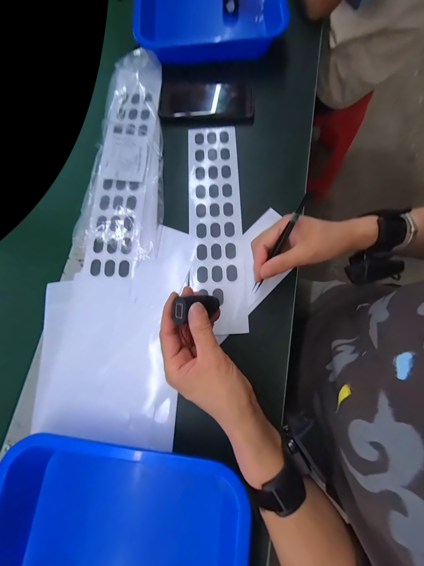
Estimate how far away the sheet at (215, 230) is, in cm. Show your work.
Opposite edges: (207, 128), (220, 335)
Actual size ~ 31.7 cm
Size in pixels = sqrt((220 - 207)**2 + (335 - 128)**2) = 207 px
Focal length ~ 220 px
Distance from the camera = focal length * actual size / size in pixels = 220 * 31.7 / 207 = 33.7 cm
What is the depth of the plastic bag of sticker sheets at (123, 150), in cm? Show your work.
Opposite edges: (132, 51), (125, 278)
Actual size ~ 36.8 cm
Size in pixels = sqrt((132 - 125)**2 + (278 - 51)**2) = 227 px
Distance from the camera = focal length * actual size / size in pixels = 220 * 36.8 / 227 = 35.7 cm
